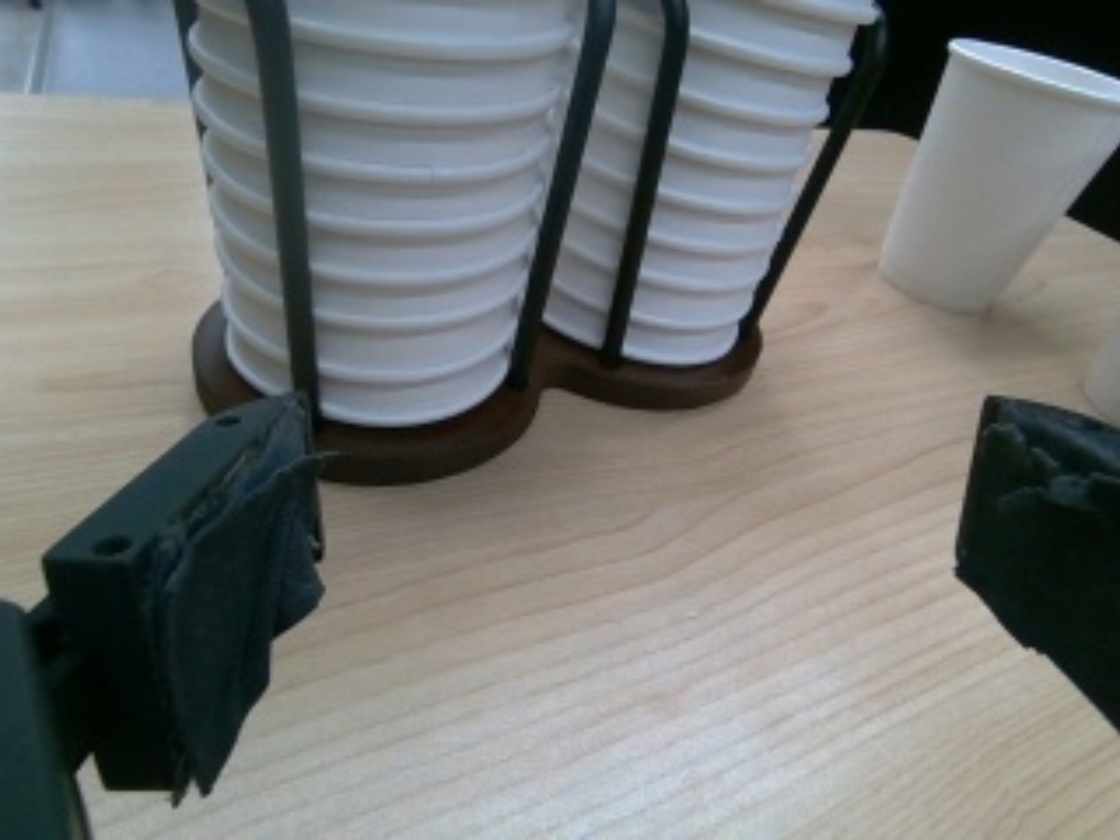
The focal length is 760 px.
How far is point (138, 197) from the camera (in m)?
0.315
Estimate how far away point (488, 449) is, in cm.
22.4
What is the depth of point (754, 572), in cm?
21.1
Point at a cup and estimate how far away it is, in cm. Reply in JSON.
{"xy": [1030, 124], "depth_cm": 31.9}
